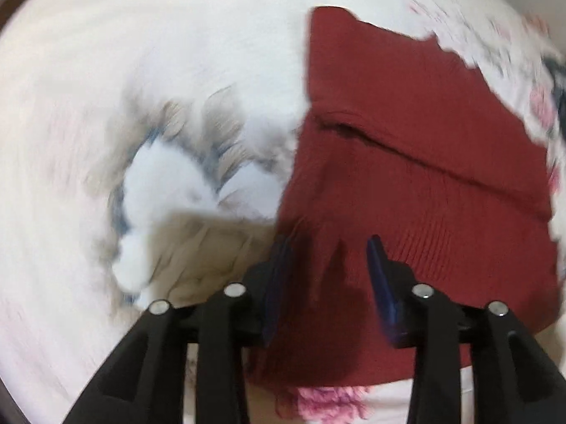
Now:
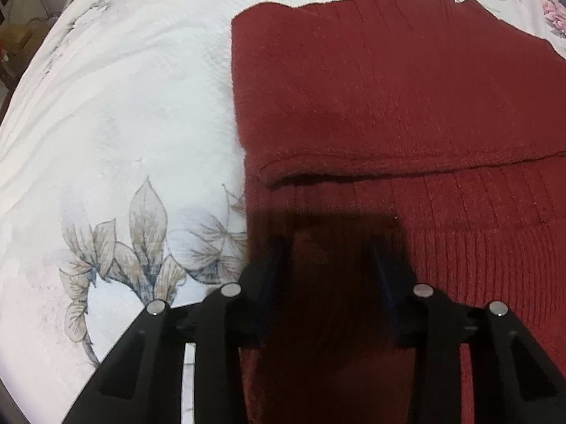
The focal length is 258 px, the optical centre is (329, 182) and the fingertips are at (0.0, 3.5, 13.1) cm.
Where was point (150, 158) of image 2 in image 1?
[233, 73]
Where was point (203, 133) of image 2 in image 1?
[279, 76]
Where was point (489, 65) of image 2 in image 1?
[470, 119]
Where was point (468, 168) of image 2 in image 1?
[438, 170]
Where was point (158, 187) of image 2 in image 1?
[238, 95]
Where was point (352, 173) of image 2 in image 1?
[374, 138]
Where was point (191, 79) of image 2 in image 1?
[274, 34]
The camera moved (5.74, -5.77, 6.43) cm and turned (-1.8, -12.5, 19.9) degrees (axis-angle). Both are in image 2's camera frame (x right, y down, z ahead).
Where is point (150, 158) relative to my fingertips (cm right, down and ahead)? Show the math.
In image 1: (233, 73)
Lens distortion: too large to triangulate
Depth by eye ≈ 14.7 cm
Right of the camera ≈ -12.5 cm
Down from the camera ≈ -1.7 cm
From the fingertips = (right, down, depth) - fingertips = (-12.5, -1.7, 14.7) - (0.0, 3.5, 13.1) = (-12.5, -5.2, 1.6) cm
Is that point where the fingertips would close? no
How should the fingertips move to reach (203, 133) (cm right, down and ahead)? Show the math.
In image 1: (279, 76)
Lens distortion: large, but it mostly cancels out here
Corrected for the turn = (279, 76) rotated by (1.8, 12.5, -19.9) degrees = (301, 84)
Disparity in x = 301 - 203 = 98 px
Pixels from centre = 301 - 329 = -28 px
Depth = (focal length × move right - pixels from centre × move ahead) / disparity = (258 × 5.74 - (-28) × 6.43) / 98 = (1480.92 - (-180.04)) / 98 = 1660.96 / 98 = 16.9 cm
Right of the camera ≈ -9.2 cm
Down from the camera ≈ -3.5 cm
From the fingertips = (right, down, depth) - fingertips = (-9.2, -3.5, 16.9) - (0.0, 3.5, 13.1) = (-9.2, -7.0, 3.8) cm
Is that point where the fingertips would close? no
